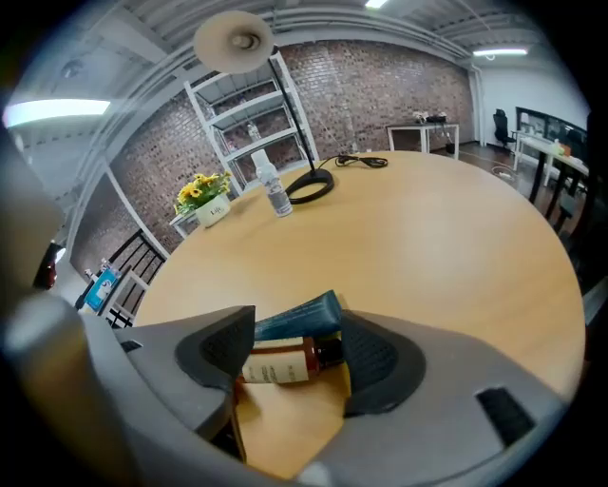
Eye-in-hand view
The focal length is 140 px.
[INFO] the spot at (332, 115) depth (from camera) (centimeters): 175.9
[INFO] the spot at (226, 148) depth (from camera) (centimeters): 170.2
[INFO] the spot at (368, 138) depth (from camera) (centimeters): 201.0
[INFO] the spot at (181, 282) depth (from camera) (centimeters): 25.9
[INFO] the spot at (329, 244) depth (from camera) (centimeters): 19.5
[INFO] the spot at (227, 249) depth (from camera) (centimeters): 29.2
